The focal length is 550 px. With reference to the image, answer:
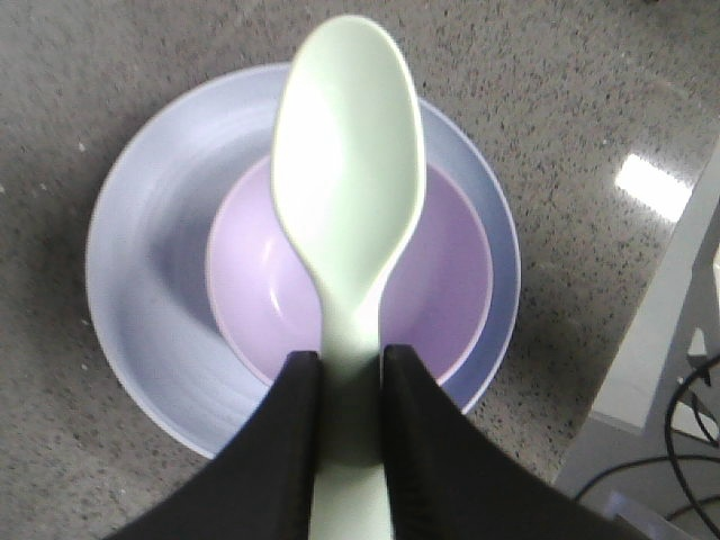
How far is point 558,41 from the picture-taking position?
36.8 centimetres

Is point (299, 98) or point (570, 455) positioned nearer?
point (299, 98)

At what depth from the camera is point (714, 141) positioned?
36.6 centimetres

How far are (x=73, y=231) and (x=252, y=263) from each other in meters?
0.097

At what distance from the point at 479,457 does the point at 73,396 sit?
0.246 meters

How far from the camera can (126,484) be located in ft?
0.857

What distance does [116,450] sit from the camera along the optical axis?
264 millimetres

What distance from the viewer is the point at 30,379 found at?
26.7 cm

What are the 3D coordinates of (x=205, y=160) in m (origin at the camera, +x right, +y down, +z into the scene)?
(-0.074, -0.046, 0.292)

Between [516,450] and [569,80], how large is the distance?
0.232 m

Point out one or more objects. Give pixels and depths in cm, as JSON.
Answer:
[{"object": "bowl", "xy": [450, 293], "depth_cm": 26.8}, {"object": "spoon", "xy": [347, 191], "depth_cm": 12.4}]

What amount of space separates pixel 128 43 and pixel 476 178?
212 mm

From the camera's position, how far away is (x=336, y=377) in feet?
0.358

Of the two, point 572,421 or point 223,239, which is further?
point 572,421

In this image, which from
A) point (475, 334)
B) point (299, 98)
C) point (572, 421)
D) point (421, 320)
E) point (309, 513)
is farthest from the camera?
point (572, 421)

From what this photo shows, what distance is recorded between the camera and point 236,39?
327 millimetres

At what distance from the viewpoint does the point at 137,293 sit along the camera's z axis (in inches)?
10.32

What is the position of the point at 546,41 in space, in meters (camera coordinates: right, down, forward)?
(0.131, -0.135, 0.366)
